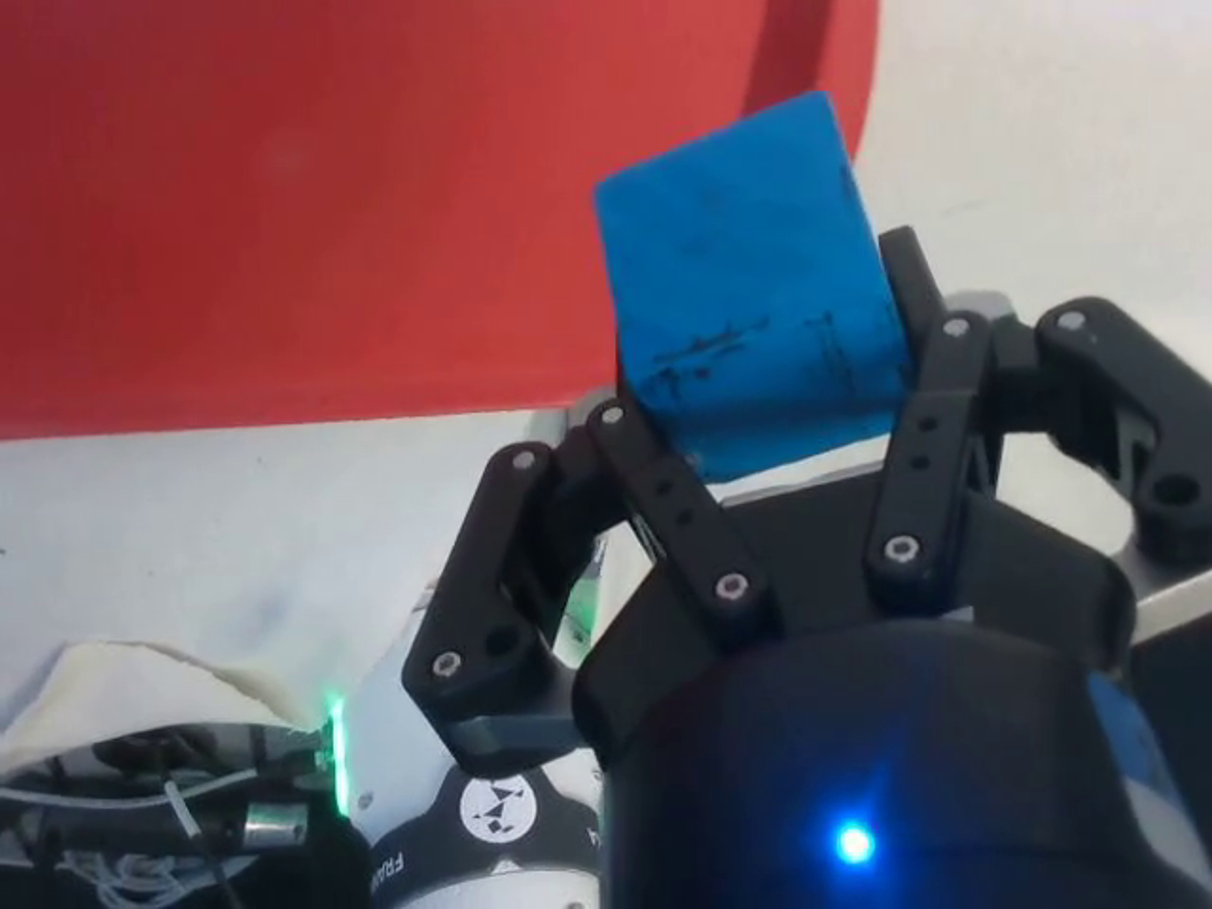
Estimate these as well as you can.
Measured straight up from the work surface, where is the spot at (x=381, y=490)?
It's 0.0 cm up.
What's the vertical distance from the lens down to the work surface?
It's 35.7 cm up.
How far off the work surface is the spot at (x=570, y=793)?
Its height is 11.6 cm.
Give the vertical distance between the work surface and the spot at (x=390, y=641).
Its height is 2.9 cm.
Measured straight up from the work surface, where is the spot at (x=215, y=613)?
It's 0.0 cm up.
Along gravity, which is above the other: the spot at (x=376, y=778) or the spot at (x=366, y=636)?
It's the spot at (x=376, y=778).
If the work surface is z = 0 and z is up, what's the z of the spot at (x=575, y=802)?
Its height is 12.0 cm.
